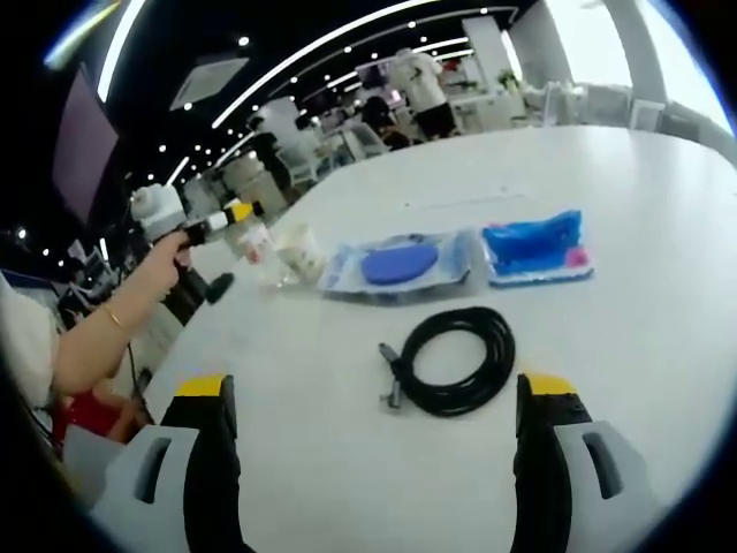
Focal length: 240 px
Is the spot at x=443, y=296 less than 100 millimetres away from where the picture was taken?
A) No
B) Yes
A) No
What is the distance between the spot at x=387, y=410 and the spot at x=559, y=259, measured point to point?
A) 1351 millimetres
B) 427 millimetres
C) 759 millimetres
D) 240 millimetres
D) 240 millimetres
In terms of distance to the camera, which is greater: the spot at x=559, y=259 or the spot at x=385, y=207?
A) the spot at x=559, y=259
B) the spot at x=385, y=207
B) the spot at x=385, y=207
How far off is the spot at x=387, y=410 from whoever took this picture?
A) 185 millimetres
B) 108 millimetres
A) 185 millimetres
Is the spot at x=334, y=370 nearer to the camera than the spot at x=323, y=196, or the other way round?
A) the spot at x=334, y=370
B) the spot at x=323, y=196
A) the spot at x=334, y=370
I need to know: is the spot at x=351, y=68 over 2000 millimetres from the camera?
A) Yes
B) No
A) Yes
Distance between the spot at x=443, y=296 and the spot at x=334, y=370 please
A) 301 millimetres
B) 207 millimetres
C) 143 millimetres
C) 143 millimetres
